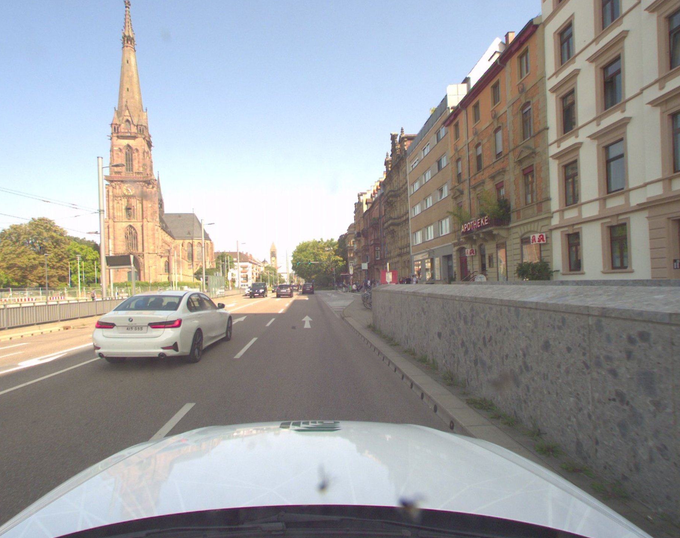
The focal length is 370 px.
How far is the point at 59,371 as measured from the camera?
6270 millimetres

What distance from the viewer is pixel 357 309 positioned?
19742mm

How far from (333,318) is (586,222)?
12.8 meters

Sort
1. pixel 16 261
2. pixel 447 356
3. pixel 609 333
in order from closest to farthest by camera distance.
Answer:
pixel 609 333
pixel 447 356
pixel 16 261

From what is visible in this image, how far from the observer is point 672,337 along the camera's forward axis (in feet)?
7.39

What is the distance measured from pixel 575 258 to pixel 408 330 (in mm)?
16322

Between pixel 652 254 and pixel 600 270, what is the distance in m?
2.77

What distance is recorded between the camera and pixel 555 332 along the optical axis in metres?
3.23

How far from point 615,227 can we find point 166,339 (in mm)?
19047

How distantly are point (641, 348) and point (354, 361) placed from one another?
5.28 m

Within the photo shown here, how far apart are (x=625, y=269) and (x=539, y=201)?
6515 millimetres

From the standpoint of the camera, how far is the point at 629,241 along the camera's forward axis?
53.3 ft

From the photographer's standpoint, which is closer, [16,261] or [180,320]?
[180,320]

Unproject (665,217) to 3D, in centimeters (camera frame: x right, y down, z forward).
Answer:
(1170, -182, 1465)

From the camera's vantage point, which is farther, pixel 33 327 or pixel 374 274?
pixel 374 274

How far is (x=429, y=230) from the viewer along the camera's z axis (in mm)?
41977

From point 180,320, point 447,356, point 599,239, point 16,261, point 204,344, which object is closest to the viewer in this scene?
point 447,356

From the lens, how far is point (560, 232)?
2042 cm

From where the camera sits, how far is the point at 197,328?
23.2 feet

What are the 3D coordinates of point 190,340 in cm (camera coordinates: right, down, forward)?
(-287, 135, 667)

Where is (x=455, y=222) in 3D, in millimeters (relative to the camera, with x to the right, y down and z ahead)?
(9083, -3600, 30751)

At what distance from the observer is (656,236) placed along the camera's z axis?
1494 centimetres
